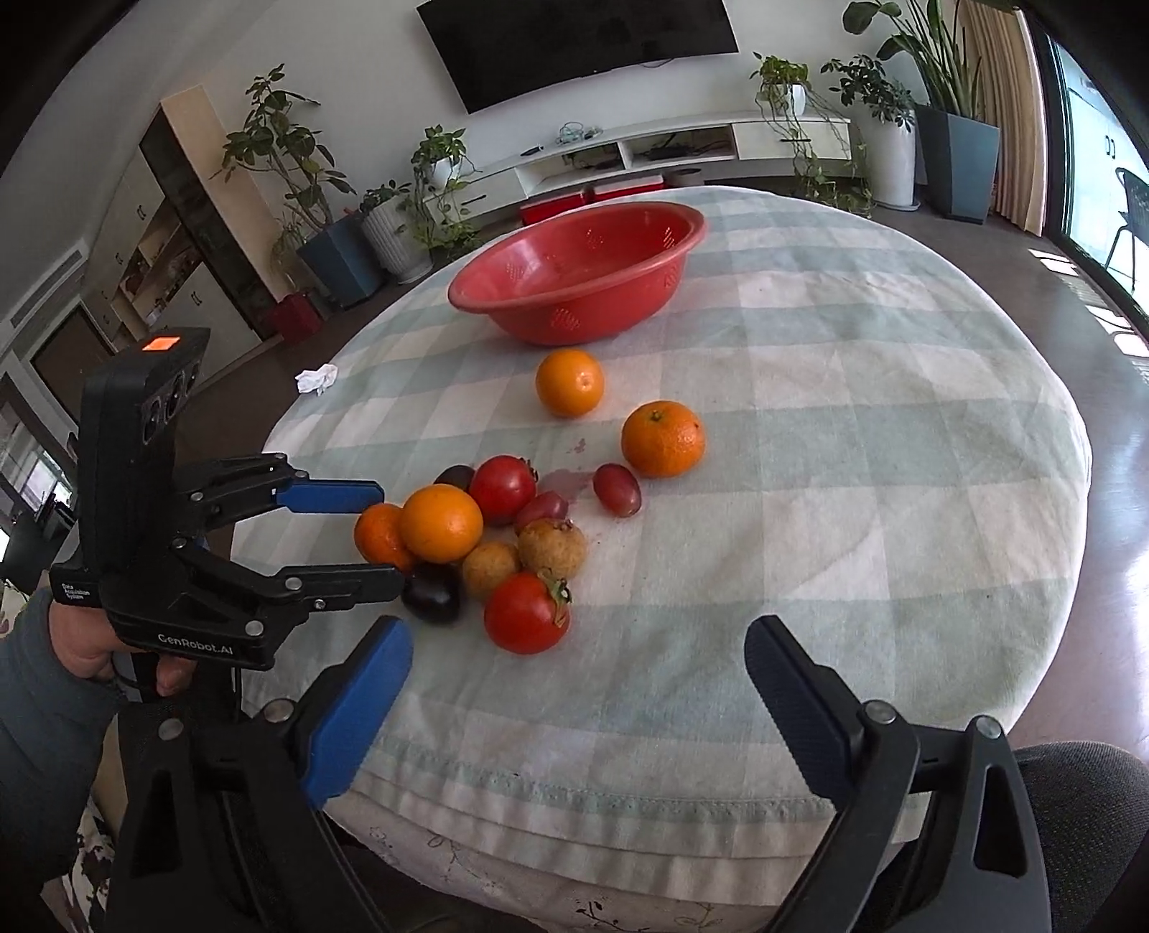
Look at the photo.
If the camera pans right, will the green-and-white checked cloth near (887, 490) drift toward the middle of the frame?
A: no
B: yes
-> B
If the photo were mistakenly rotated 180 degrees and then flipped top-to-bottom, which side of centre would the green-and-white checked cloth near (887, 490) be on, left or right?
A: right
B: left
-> B
